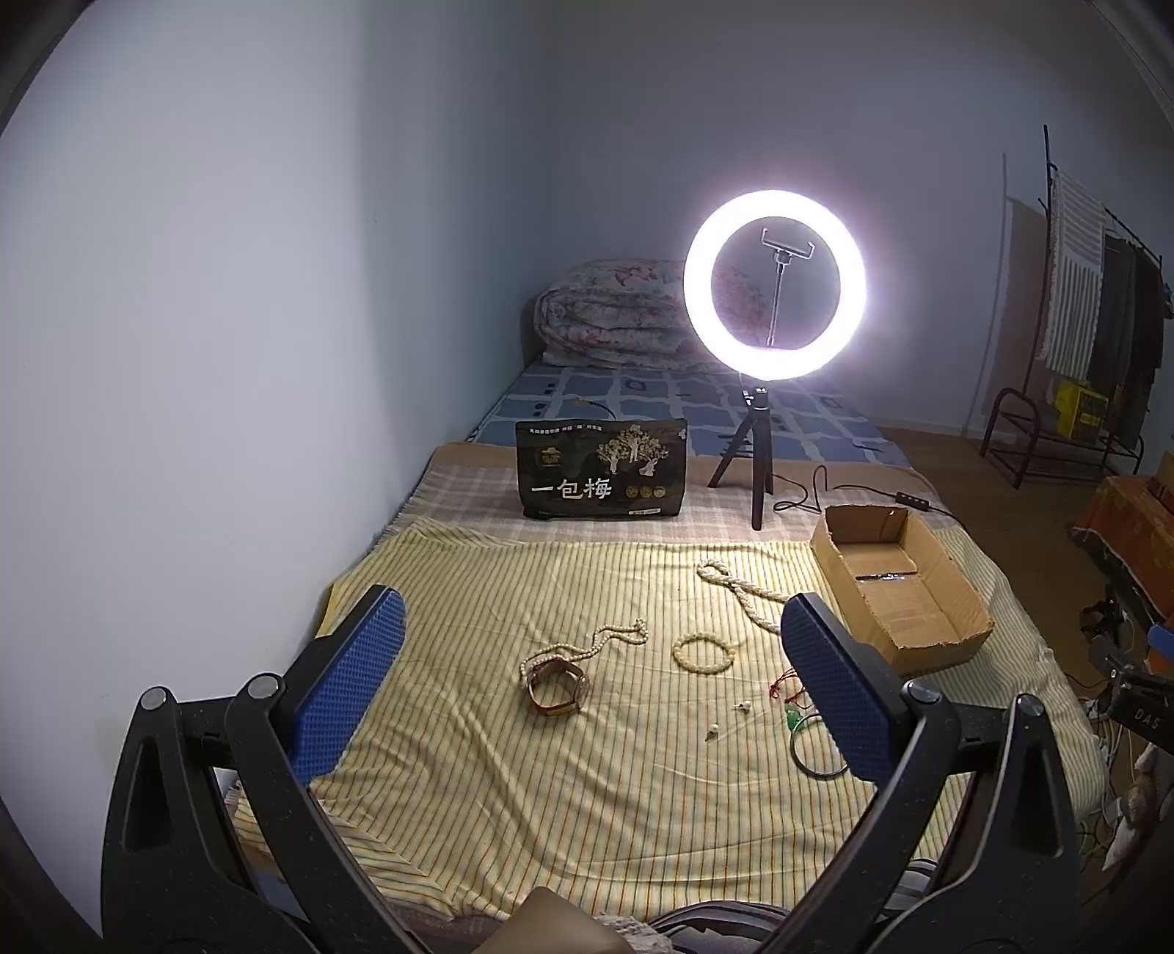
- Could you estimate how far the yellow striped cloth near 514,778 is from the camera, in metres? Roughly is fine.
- 0.31 m
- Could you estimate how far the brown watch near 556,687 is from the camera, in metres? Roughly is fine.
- 0.40 m
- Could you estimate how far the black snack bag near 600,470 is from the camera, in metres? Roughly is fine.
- 0.64 m
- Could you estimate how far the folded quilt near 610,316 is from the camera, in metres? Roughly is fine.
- 1.32 m
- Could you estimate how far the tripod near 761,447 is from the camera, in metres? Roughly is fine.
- 0.64 m
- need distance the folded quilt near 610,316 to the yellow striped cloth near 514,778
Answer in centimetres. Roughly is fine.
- 124 cm
